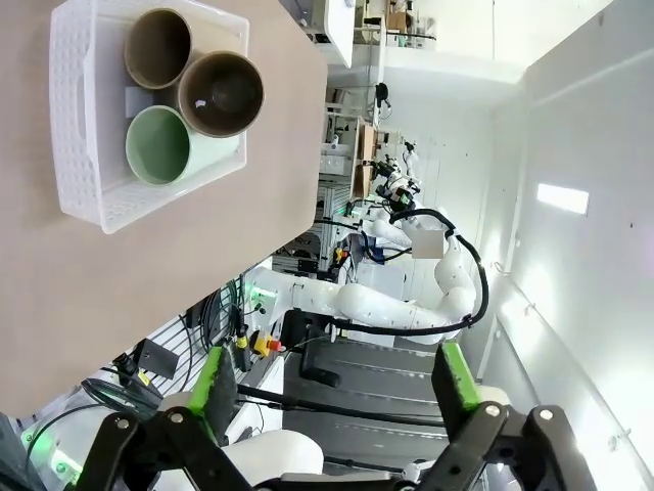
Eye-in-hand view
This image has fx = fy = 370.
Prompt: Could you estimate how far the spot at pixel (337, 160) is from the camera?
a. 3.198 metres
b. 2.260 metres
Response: a

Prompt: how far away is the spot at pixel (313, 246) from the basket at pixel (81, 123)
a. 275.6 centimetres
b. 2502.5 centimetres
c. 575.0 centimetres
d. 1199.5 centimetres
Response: a

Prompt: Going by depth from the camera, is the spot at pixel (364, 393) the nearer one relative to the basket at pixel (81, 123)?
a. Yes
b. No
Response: b

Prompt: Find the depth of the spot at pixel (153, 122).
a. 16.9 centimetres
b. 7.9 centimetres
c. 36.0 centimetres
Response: c

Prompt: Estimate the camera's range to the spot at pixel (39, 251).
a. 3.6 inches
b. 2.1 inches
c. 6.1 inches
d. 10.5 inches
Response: d

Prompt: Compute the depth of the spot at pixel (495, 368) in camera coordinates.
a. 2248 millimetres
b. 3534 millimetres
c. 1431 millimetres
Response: b

